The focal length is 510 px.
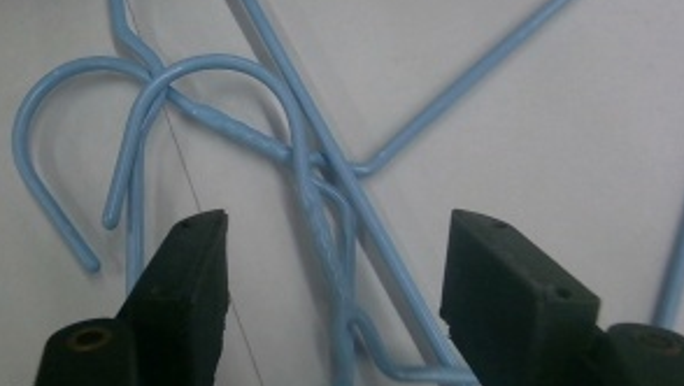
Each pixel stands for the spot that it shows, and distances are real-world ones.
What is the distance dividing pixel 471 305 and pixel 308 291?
0.062m

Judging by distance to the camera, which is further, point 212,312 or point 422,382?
point 422,382

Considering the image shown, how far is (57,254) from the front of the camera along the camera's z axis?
0.137 m

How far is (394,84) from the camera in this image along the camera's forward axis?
16.5cm

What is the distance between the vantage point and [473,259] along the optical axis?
0.092 m

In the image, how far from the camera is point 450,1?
0.176m

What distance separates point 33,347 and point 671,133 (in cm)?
20.4

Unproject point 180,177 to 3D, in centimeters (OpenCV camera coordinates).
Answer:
(-4.8, -0.5, 14.8)

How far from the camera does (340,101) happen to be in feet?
0.529

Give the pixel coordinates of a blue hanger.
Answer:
(329, 236)

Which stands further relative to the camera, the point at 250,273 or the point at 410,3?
the point at 410,3

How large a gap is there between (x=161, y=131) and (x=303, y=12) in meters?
0.060

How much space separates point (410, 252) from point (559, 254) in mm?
45

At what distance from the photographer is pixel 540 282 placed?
0.077 m

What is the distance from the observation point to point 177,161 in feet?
0.489

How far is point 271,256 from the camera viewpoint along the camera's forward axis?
0.476 feet

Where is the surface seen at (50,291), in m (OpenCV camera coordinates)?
(-0.083, 0.028, 0.134)
